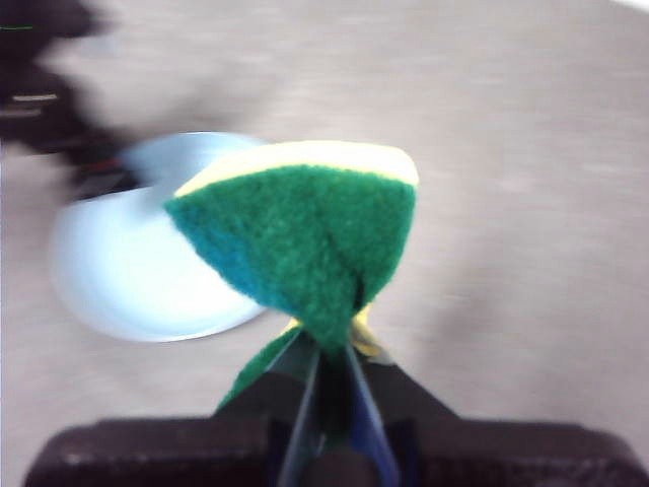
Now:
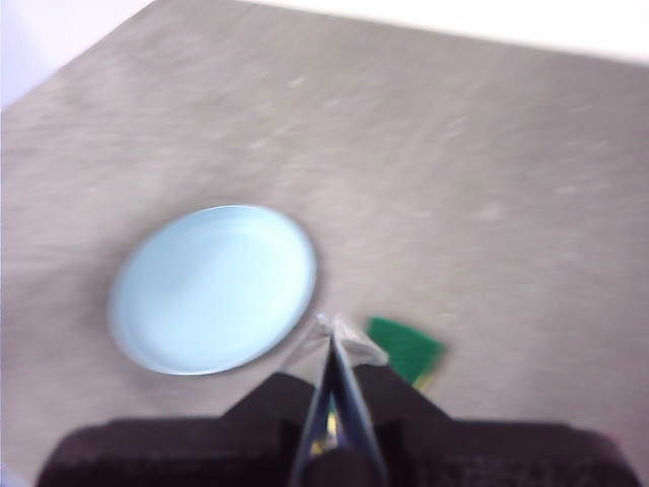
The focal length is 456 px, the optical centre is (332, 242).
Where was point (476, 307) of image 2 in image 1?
[487, 292]
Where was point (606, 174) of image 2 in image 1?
[648, 155]
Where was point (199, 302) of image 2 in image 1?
[170, 245]
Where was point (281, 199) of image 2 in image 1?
[277, 132]
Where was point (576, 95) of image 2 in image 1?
[626, 57]
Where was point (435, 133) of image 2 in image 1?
[464, 77]
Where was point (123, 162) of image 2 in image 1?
[88, 58]
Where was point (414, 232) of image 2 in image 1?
[427, 194]
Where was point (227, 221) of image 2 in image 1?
[211, 151]
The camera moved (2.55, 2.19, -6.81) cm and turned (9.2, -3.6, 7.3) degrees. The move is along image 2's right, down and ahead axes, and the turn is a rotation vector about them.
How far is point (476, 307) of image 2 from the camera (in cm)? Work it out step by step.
Same point in image 1: (487, 292)
Lens distortion: small
Without the rotation = (487, 292) rotated by (-9.2, 3.6, -7.3) degrees = (535, 347)
Shift in x = 535 - 476 = 59 px
Pixels from centre = 535 - 332 = 203 px
Depth = (focal length × move right - pixels from centre × move ahead) / shift = (456 × 2.55 - 203 × (-6.81)) / 59 = (1162.8 - (-1382.43)) / 59 = 2545.23 / 59 = 43.1 cm
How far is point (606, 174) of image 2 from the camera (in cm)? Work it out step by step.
Same point in image 1: (648, 155)
Lens distortion: small
Without the rotation = (648, 155) rotated by (-9.2, 3.6, -7.3) degrees = (674, 185)
Shift in x = 674 - 606 = 68 px
Pixels from centre = 674 - 332 = 342 px
Depth = (focal length × move right - pixels from centre × move ahead) / shift = (456 × 2.55 - 342 × (-6.81)) / 68 = (1162.8 - (-2329.02)) / 68 = 3491.82 / 68 = 51.4 cm
